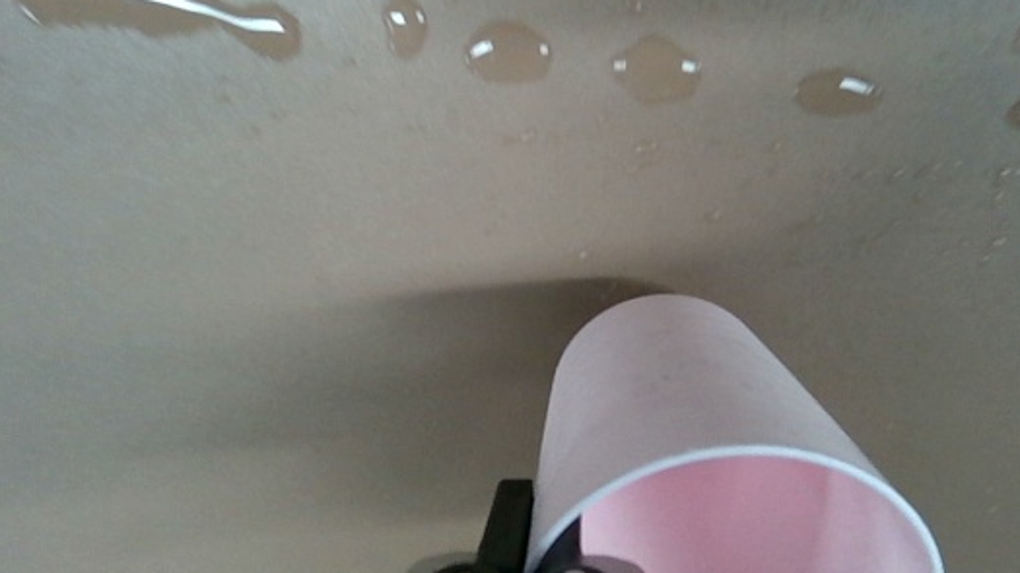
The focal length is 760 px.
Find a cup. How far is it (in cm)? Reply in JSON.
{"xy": [735, 484], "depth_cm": 21.0}
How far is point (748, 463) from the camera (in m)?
0.210
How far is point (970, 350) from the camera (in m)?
0.226
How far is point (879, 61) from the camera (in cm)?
19.1
